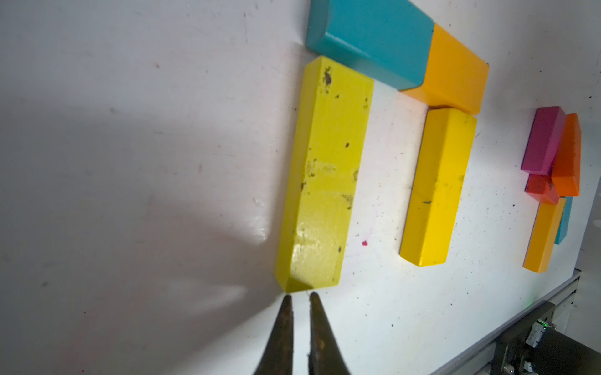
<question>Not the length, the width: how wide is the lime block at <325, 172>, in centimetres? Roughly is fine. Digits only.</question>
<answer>3</answer>
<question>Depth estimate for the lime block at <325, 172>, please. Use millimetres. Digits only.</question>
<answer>85</answer>
